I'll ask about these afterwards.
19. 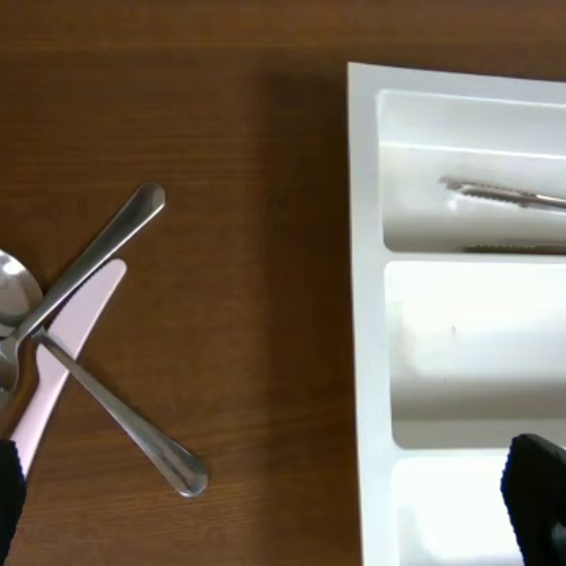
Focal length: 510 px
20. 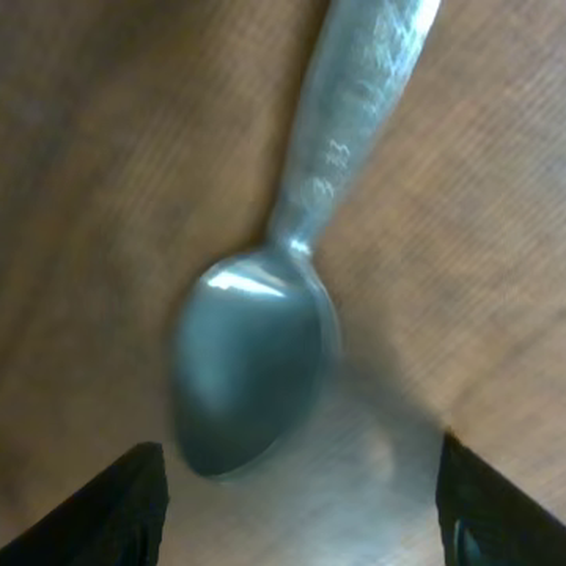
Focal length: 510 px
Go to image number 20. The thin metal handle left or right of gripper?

Right

